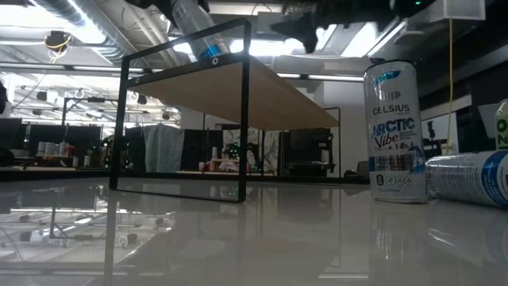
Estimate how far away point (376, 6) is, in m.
0.459
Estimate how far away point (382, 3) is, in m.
0.458
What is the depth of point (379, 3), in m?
0.457
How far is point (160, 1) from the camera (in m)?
0.437
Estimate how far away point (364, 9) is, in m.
0.459
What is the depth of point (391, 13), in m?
0.464
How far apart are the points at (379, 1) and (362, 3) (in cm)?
3.0
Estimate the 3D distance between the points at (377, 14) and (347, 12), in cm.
6.0
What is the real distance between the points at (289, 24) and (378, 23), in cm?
16.7
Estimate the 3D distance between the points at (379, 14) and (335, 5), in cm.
8.8
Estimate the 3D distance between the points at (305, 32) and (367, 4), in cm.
11.5
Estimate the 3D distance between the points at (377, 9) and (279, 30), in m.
0.177
